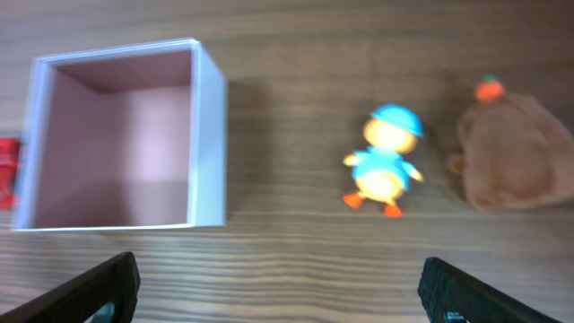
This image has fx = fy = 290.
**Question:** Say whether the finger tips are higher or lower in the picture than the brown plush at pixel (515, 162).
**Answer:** lower

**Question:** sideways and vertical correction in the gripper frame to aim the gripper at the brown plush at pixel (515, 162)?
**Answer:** right 199 millimeters, down 34 millimeters

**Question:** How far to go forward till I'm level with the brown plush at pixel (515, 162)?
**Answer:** roughly 156 millimeters

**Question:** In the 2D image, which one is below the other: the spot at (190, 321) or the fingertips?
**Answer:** the spot at (190, 321)

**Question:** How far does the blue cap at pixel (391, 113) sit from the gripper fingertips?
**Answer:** roughly 249 millimeters

